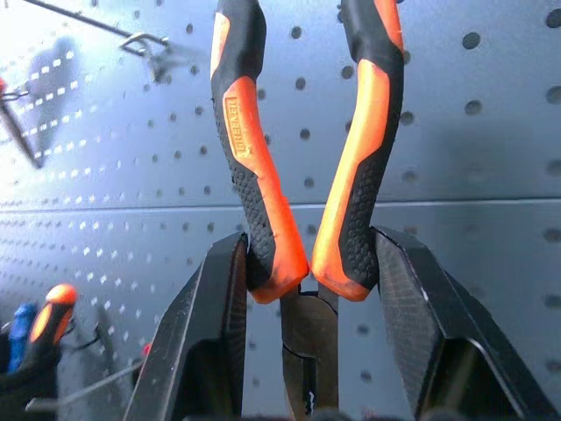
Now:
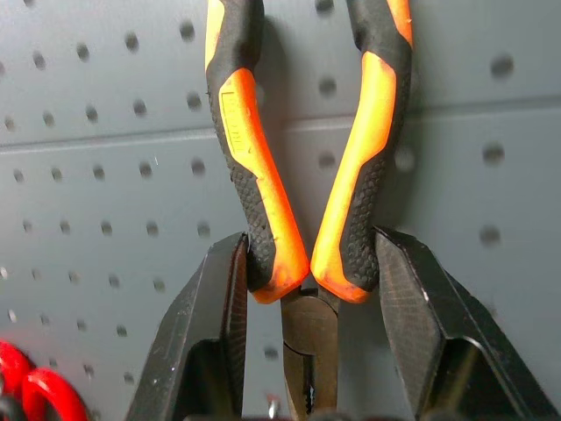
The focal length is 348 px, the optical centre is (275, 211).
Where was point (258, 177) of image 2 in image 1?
moved
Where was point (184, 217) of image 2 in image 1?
hidden
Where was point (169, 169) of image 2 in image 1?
[302, 233]
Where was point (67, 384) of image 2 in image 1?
hidden
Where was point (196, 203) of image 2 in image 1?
hidden
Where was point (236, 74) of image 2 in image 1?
moved
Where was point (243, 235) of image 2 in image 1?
on the gripper
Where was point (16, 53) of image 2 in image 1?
[196, 146]
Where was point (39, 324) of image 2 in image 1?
hidden
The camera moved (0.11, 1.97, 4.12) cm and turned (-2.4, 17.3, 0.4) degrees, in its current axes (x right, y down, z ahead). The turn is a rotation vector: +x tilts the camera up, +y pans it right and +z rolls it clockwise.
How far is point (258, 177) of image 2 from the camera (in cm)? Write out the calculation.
Same point in image 1: it moved, so can't triangulate
Depth by eye ≈ 9.4 cm
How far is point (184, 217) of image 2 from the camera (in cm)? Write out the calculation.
Same point in image 1: hidden, so can't triangulate
Depth by eye ≈ 13.3 cm
